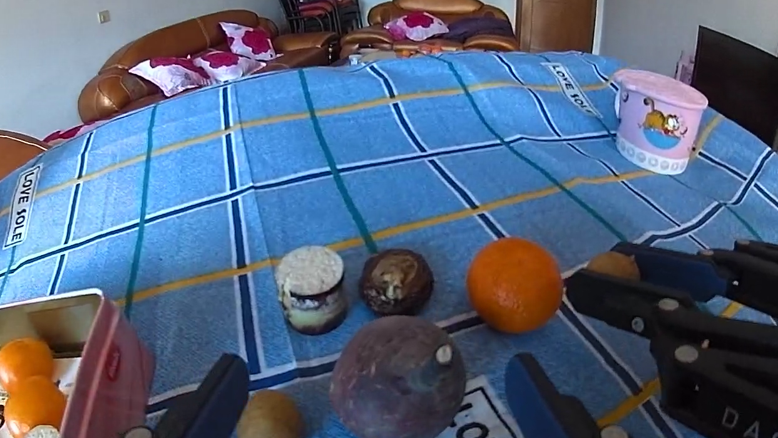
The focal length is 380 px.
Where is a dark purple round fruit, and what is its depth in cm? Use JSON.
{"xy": [399, 378], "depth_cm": 11.5}
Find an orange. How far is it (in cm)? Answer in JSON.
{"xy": [513, 279], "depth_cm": 16.2}
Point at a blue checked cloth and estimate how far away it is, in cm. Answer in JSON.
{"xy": [176, 205], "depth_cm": 26.2}
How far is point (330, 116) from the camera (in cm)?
32.7
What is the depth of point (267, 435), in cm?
12.3
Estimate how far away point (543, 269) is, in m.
0.165
